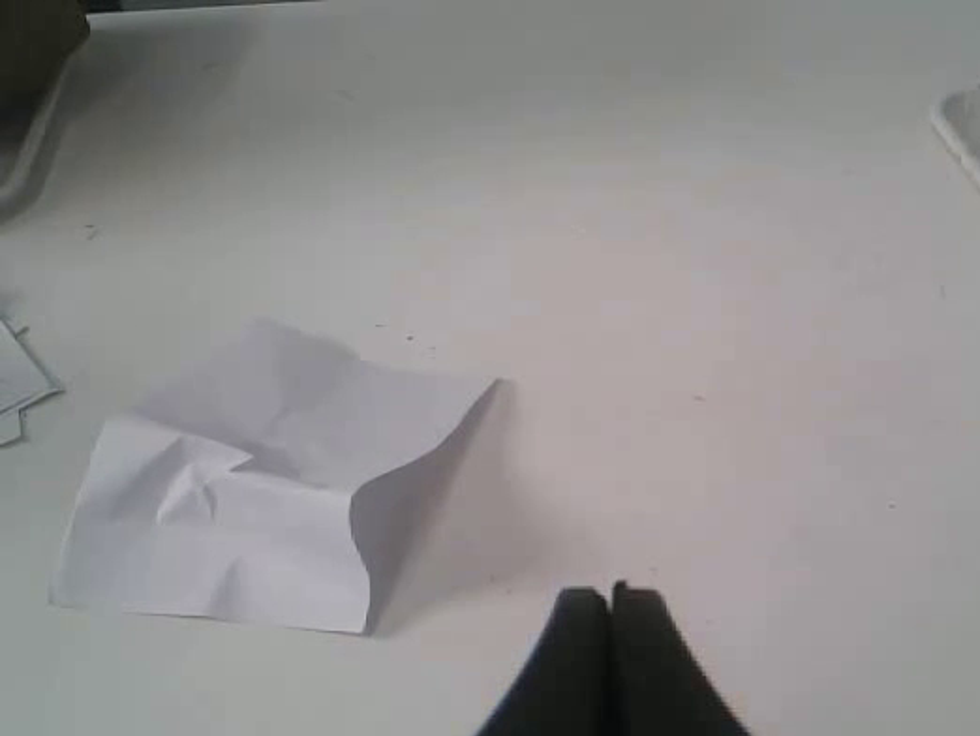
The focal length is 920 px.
Grasp planning: width of the crumpled white paper sheet at [265, 479], in centimetres? No need to be exact. 11 cm
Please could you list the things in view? Creased white paper, other paper pieces, dark gripper, tray-like edges, brown object, pale surface, small dark specks.
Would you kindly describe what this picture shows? A creased, folded piece of white paper rests on a pale surface in front of a dark gripper, with more paper at the left edge and parts of light-coloured, tray-like objects near the upper corners.
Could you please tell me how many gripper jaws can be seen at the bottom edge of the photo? There are two dark gripper jaws, held close together.
